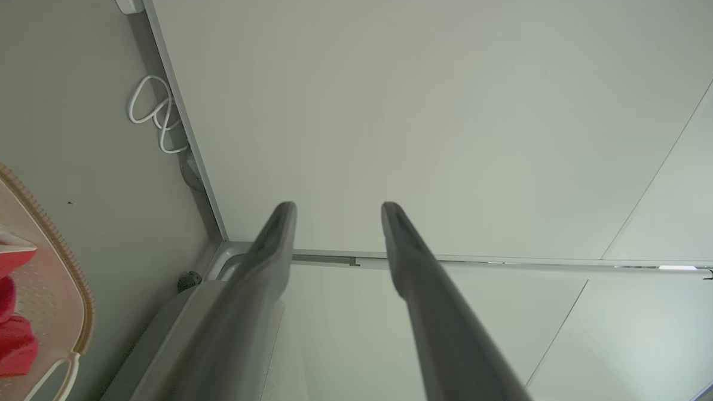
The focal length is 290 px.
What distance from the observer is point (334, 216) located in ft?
2.794

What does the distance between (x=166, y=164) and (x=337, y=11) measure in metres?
0.564

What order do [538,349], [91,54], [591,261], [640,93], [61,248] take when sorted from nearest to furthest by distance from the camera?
[61,248], [91,54], [640,93], [591,261], [538,349]

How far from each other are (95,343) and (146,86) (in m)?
0.557

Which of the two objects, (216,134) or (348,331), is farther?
(348,331)

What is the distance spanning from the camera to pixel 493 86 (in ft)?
2.037

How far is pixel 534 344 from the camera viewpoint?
3.589 feet

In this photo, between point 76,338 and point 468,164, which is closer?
point 76,338

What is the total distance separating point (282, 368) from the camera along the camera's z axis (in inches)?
23.79

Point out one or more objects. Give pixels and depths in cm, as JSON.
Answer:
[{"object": "basket", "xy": [56, 241], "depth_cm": 32.1}]

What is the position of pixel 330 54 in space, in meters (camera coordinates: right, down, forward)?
(-0.054, -0.308, 0.597)

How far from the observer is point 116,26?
55.3cm

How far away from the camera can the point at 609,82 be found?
602mm

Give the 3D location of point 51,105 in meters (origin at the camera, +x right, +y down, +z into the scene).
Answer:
(-0.503, -0.156, 0.437)

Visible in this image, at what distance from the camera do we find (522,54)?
581mm

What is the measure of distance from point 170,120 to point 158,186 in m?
0.177

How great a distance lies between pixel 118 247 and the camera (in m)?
0.589

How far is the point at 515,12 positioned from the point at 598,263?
2.540 ft
